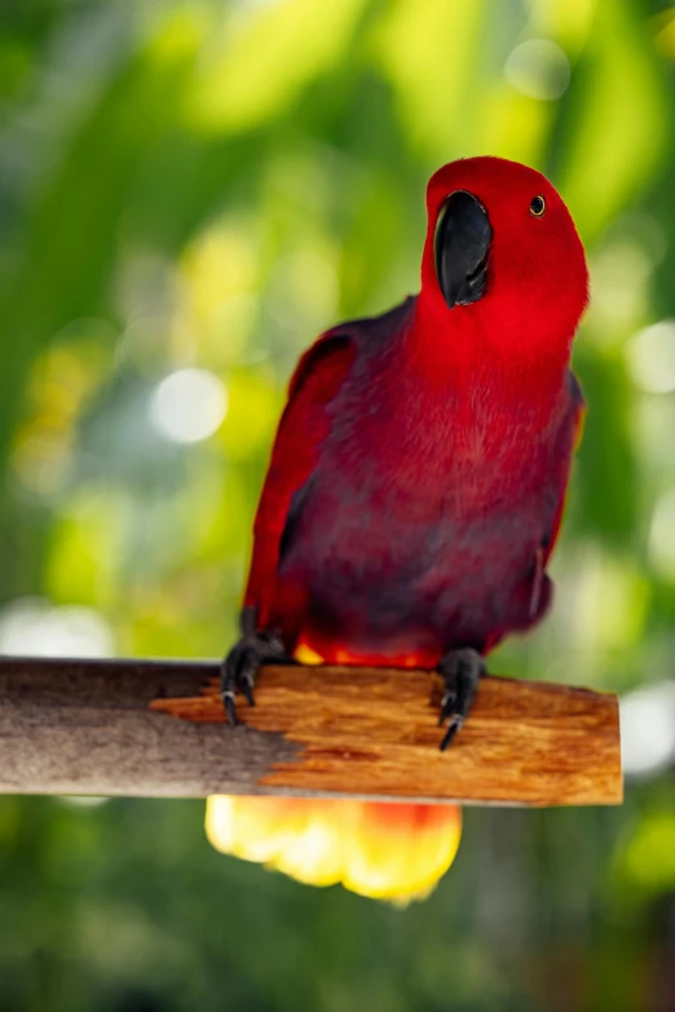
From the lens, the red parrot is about 63.4 cm away.
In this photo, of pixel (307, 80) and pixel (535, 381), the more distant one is pixel (307, 80).
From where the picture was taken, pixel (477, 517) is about 65.3 cm away.
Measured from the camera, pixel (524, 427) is 62.6 cm away.
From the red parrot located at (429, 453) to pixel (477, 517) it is 3.4 cm.
